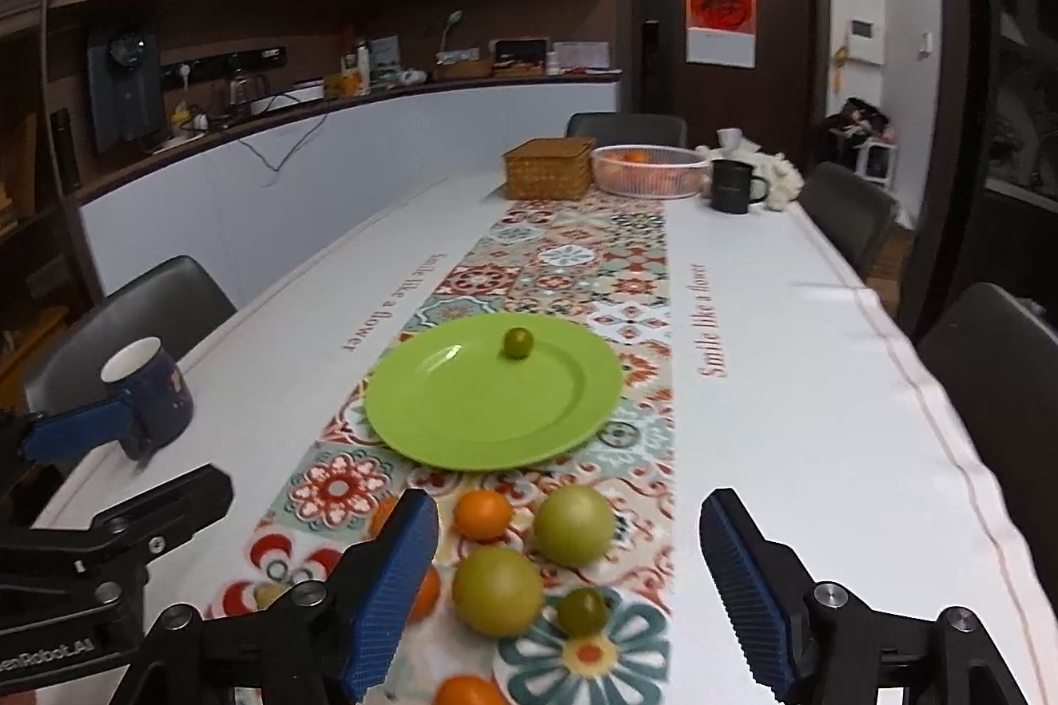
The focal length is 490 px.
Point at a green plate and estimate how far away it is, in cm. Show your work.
Position in the image: (448, 403)
Opposite edges: (366, 392), (621, 392)
Span in the image = 621 - 366 = 255 px
True span ≈ 21.3 cm
Depth = focal length · true span / span in the image = 490 · 21.3 / 255 = 40.9 cm
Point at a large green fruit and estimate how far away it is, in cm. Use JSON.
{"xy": [497, 590], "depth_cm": 22.1}
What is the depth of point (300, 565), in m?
0.270
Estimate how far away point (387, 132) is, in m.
1.694
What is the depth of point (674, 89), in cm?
207.6
